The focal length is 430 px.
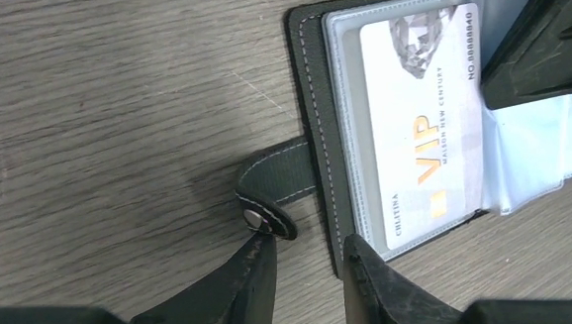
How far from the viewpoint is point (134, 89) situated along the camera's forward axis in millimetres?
126

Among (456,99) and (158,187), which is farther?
(456,99)

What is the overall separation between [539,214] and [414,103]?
0.388ft

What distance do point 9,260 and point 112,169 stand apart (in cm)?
3.7

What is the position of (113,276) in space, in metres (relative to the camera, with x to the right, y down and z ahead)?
(-0.054, 0.036, 0.135)

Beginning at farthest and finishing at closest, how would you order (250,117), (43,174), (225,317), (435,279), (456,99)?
(435,279) → (456,99) → (250,117) → (43,174) → (225,317)

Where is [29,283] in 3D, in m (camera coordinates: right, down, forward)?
(-0.074, 0.035, 0.126)

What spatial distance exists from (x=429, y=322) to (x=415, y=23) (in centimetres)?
11.3

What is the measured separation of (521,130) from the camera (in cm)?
18.1

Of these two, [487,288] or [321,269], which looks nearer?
[321,269]

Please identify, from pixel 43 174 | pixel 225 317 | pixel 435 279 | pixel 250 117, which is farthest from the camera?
pixel 435 279

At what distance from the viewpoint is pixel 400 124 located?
0.511ft

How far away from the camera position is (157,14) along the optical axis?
125 mm

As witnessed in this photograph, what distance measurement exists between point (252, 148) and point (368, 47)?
0.169ft

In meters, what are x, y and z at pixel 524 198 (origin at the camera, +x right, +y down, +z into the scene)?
(0.111, 0.017, 0.190)

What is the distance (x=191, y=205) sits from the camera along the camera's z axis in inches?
5.52

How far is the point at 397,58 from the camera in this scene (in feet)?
0.49

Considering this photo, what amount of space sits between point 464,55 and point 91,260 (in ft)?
0.49

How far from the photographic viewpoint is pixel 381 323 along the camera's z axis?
6.9 cm

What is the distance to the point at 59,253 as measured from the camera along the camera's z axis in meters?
0.13

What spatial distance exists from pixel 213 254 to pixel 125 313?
0.03m

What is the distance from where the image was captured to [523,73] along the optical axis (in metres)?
0.15

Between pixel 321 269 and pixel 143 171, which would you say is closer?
pixel 143 171
